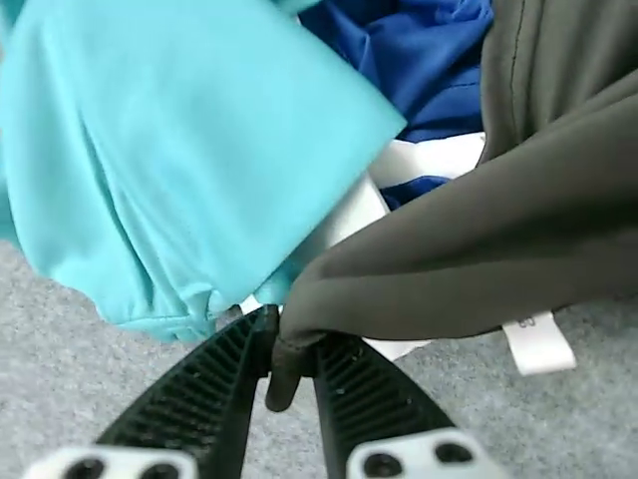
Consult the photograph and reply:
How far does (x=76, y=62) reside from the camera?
14.0cm

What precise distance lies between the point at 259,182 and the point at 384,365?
0.204 feet

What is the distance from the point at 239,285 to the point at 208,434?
6.3 cm

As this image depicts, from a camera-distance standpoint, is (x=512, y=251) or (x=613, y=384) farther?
(x=613, y=384)

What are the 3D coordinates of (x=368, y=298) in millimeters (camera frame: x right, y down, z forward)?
(15, 16, 112)

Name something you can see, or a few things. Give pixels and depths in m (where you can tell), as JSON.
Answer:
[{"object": "blue shirt", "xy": [419, 51], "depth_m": 0.149}, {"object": "cyan shirt", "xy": [169, 150], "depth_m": 0.136}, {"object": "white tag", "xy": [536, 344]}]

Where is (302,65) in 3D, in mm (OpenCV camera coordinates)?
(-2, -46, 124)

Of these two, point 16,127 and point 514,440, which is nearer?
point 16,127

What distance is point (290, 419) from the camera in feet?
0.672

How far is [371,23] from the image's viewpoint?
0.514 feet

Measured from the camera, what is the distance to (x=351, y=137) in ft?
0.402

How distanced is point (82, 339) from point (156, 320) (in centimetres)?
8.0

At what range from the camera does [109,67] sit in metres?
0.137

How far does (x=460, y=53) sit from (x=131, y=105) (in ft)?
0.350

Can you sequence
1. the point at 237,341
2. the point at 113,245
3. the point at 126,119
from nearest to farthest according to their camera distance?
the point at 237,341, the point at 126,119, the point at 113,245

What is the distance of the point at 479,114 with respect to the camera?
155mm

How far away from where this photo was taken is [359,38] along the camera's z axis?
141 millimetres

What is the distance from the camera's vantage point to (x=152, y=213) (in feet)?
0.472
